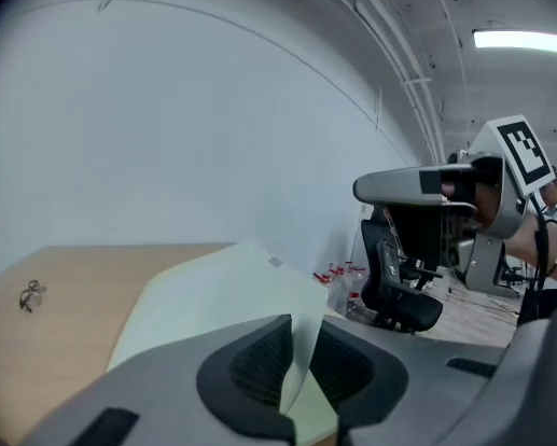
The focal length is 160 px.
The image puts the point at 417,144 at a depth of 274cm.
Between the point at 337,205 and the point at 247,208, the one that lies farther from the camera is the point at 337,205.
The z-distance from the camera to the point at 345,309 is 141cm.
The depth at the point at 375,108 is 162cm.
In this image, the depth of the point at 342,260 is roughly 164cm.
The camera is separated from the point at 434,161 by 289cm.
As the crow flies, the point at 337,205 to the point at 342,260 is 62cm.
